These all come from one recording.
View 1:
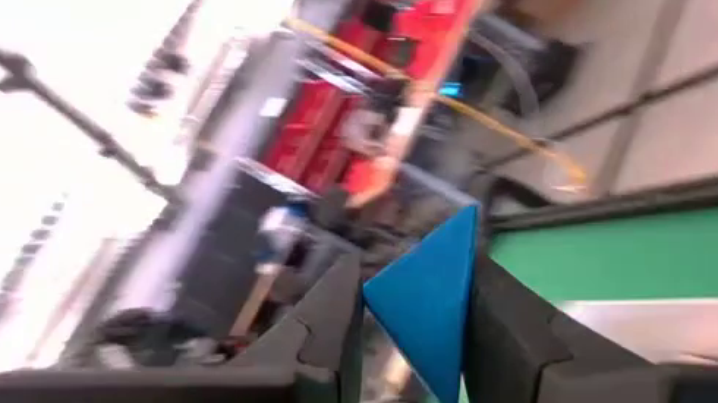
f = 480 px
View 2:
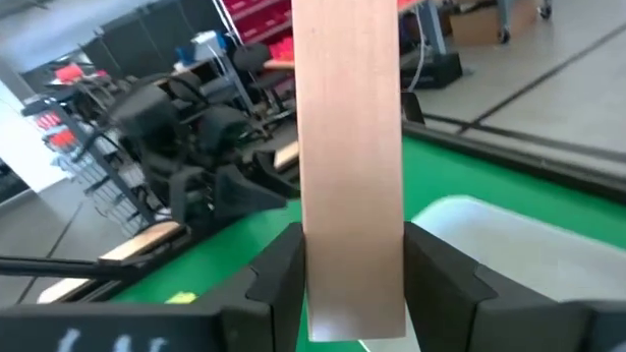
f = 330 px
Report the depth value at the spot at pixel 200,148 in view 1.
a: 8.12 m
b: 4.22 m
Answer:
b
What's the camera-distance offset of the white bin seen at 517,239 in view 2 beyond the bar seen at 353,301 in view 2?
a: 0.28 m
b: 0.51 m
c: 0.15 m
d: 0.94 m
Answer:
c
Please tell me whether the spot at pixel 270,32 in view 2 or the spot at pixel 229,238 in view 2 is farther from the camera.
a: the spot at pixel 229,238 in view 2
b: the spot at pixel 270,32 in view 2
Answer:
b
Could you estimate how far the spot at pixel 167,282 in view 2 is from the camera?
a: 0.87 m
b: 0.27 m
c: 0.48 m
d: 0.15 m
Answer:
c
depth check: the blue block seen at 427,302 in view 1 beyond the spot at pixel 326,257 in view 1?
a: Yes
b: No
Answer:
b
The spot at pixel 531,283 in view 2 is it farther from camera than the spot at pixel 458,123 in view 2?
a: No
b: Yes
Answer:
a
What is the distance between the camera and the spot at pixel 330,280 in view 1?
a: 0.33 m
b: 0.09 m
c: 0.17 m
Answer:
b
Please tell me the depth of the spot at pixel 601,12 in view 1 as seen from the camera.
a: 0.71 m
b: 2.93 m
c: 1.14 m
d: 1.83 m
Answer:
b
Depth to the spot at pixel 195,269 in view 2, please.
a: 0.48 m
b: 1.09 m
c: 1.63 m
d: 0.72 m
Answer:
a
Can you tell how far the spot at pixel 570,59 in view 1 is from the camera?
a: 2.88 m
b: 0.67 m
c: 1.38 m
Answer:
a
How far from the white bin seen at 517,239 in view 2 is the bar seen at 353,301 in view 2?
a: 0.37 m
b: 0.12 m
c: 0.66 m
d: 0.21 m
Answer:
d
